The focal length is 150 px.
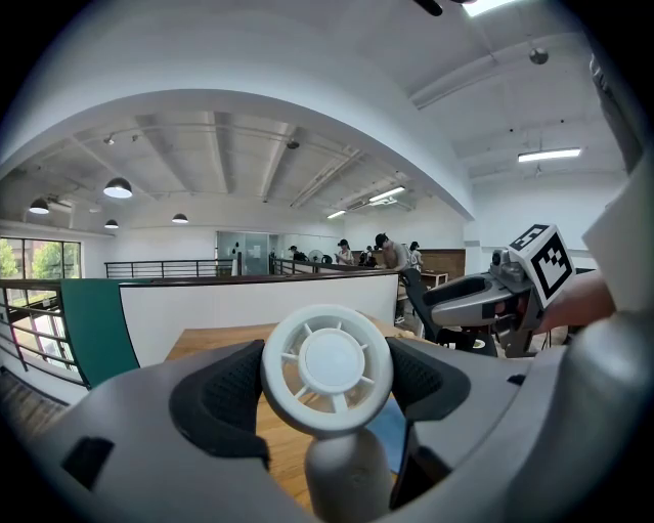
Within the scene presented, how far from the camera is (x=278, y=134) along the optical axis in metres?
2.185

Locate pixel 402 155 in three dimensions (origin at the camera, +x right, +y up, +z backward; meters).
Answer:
(0.796, 1.122, -1.346)

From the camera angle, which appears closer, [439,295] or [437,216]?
[439,295]

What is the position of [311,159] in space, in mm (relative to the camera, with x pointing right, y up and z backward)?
(-385, 2609, -3507)

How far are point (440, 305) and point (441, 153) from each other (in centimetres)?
320.9

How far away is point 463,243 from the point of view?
131.22 inches

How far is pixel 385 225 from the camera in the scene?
529.9 centimetres

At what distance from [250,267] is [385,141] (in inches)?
226.54

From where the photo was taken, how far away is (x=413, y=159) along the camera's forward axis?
1.463 meters

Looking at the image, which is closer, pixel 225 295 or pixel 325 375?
pixel 325 375

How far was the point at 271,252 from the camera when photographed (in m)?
5.884

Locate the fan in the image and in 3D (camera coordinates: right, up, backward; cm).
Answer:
(327, 362), at (0.0, -5.2, -7.0)

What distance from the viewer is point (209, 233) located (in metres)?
4.823

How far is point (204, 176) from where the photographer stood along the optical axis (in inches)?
143.79

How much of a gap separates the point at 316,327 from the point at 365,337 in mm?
31

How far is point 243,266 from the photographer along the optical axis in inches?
213.99

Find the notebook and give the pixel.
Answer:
[391, 434]

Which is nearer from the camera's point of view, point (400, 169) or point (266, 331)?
point (266, 331)

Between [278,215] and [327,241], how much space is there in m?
2.219
